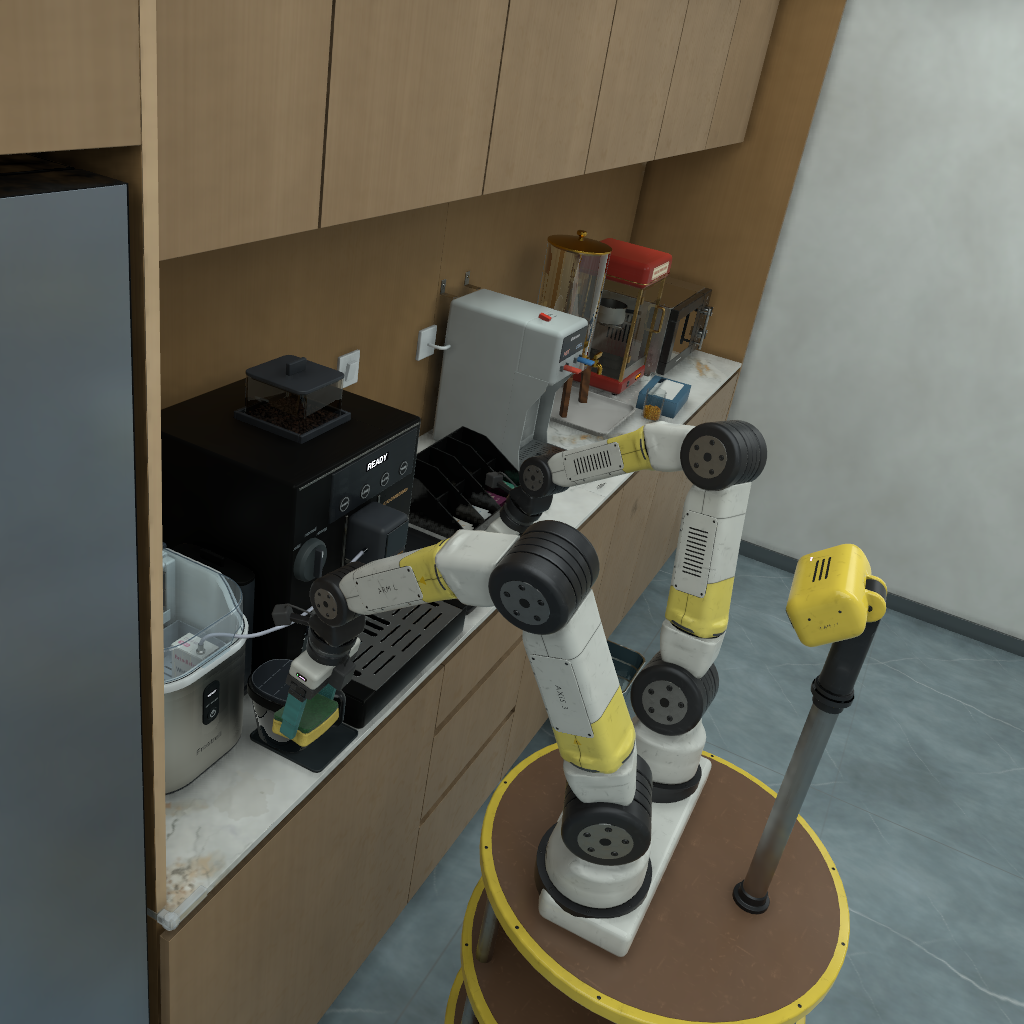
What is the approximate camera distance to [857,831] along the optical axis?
2.931 metres

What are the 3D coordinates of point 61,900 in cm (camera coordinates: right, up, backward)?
(-52.7, -45.4, -113.5)

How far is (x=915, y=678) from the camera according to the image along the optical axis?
3.711m

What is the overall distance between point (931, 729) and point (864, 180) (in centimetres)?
201.5

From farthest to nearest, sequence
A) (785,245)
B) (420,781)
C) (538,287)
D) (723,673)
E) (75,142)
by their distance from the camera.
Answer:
(785,245), (723,673), (538,287), (420,781), (75,142)

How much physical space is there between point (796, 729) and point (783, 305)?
5.504 feet

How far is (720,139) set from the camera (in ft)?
11.144

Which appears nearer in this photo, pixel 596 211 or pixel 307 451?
pixel 307 451

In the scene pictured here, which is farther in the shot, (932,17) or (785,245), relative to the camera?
(785,245)

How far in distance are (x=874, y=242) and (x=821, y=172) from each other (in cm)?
33.1

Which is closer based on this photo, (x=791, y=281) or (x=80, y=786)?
(x=80, y=786)

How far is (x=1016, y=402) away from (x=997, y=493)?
1.215 ft

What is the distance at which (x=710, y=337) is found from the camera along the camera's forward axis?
4.041 metres

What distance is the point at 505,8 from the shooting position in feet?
5.783

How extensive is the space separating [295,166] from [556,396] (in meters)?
2.007

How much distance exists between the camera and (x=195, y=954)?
1.440 metres

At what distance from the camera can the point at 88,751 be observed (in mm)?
1087

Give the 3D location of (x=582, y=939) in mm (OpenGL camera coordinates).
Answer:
(99, -602, -1366)

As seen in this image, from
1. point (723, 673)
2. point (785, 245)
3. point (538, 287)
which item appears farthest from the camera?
point (785, 245)

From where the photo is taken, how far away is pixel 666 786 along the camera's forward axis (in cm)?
155.8

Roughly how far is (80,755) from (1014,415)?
357.4 cm

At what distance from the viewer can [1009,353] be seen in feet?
11.806

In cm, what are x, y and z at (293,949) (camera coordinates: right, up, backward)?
(-40.1, -80.3, -178.1)
